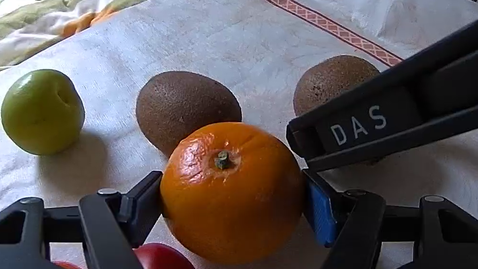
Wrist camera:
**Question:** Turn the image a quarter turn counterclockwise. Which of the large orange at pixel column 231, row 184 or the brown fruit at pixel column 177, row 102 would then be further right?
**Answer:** the large orange

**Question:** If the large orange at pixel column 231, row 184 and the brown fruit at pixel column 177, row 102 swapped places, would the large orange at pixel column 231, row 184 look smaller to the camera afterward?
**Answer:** yes

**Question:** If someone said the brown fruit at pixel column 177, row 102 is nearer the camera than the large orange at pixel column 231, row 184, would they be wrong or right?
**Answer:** wrong

